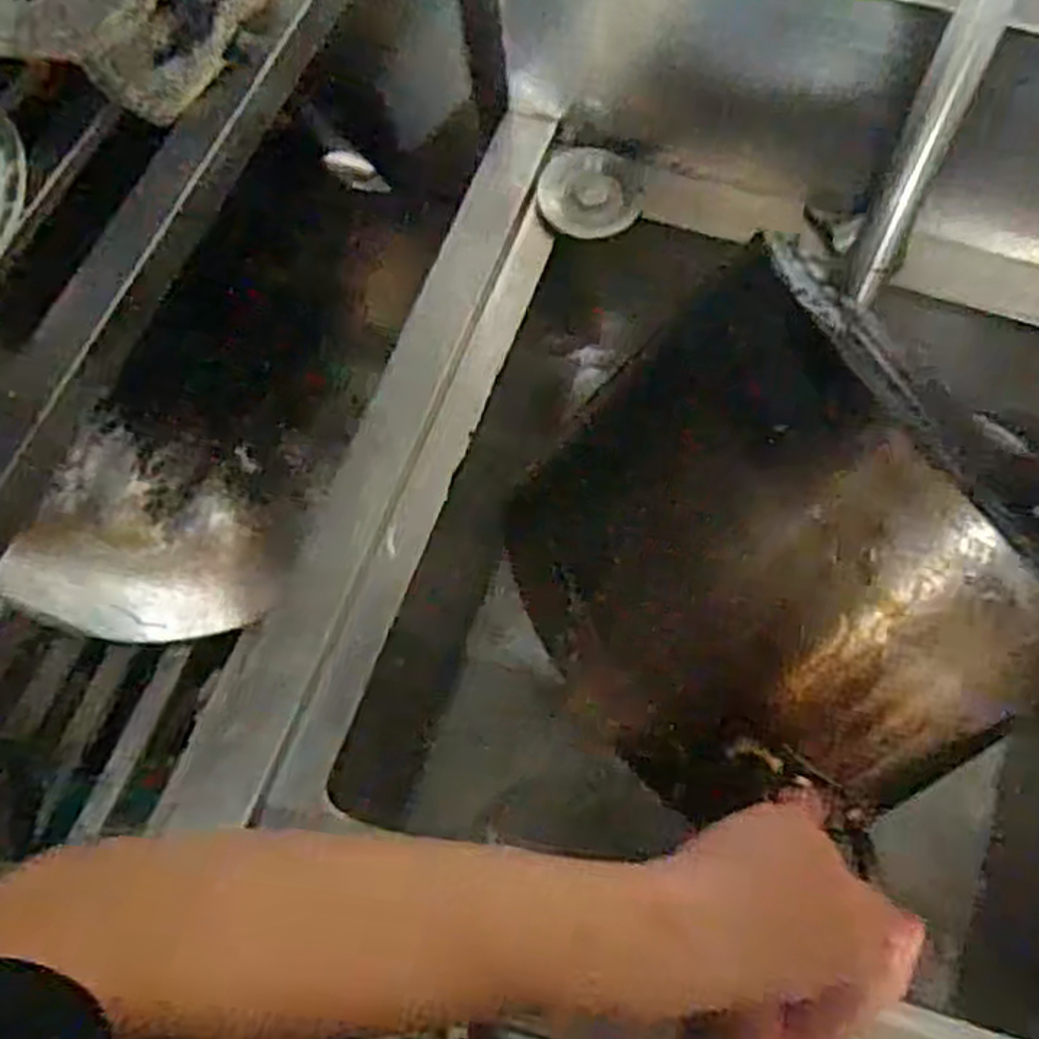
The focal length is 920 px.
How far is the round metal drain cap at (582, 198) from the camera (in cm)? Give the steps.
Opposite edges: (534, 192), (642, 192)
Actual size ≈ 8.9 cm
Size in the image = 642 - 534 = 108 px
Depth = focal length × actual size / size in the image = 920 × 8.9 / 108 = 75.8 cm
